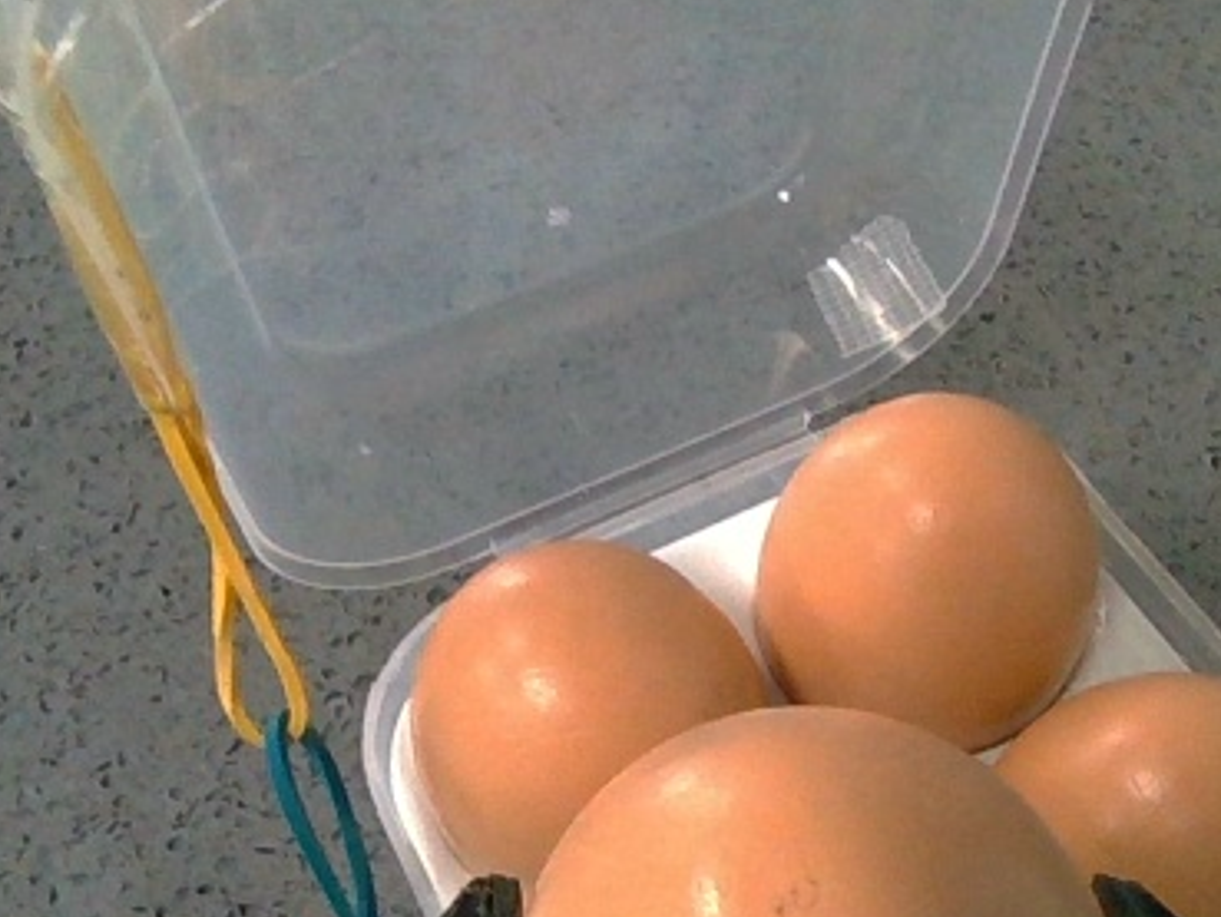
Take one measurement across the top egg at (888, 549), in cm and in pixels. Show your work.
Actual span ≈ 4.0 cm
Edges: (771, 516), (1093, 607)
Span in pixels = √((1093 − 771)² + (607 − 516)²) = 335 px
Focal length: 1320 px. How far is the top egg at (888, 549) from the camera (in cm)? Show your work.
Depth = focal length × actual span ÷ span in pixels = 1320 × 4.0 ÷ 335 = 15.8 cm
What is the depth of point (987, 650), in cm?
15.0
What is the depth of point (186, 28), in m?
0.112
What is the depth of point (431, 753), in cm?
14.3
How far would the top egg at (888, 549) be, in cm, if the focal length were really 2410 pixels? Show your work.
Depth = focal length × actual span ÷ span in pixels = 2410 × 4.0 ÷ 335 = 28.8 cm
